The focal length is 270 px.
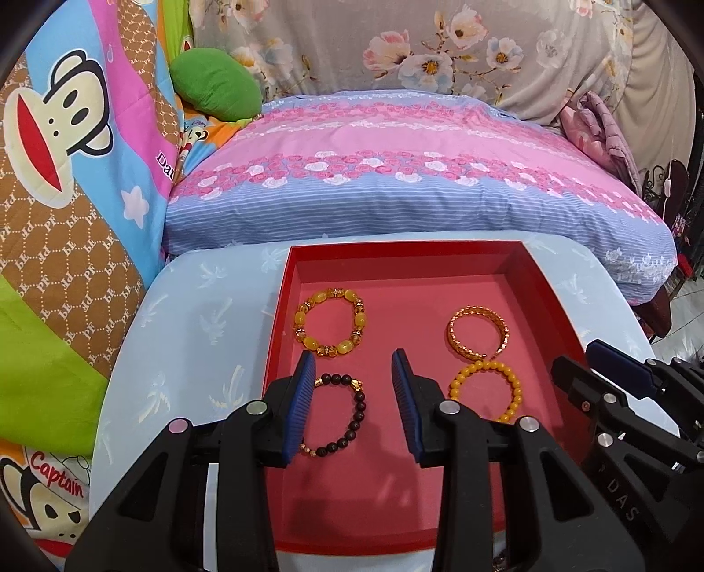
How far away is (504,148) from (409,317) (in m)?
0.547

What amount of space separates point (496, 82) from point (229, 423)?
1.277 meters

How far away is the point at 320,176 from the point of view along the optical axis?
372mm

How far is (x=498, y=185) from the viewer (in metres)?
0.362

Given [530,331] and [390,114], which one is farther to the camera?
[390,114]

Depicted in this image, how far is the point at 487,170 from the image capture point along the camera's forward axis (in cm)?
40.4

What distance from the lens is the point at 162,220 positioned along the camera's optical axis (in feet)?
1.095

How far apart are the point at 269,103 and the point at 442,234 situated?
2.869 ft

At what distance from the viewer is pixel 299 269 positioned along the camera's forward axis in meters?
0.264

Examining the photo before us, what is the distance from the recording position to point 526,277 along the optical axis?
0.237 m

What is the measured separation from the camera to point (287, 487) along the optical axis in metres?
0.148

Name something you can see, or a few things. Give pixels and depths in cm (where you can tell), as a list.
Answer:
- shallow red tray (406, 315): 24.7 cm
- open gold bangle (478, 333)
- dark-beaded bracelet (341, 414)
- round yellow-bead bracelet (486, 390)

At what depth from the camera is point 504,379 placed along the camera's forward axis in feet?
0.640

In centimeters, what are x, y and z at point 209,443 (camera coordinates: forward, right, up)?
(6.4, -4.4, -4.8)

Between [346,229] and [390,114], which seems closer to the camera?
[346,229]

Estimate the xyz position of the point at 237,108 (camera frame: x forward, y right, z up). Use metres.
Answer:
(0.608, -0.332, 0.513)

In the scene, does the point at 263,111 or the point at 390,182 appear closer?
the point at 390,182

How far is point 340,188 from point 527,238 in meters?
0.275
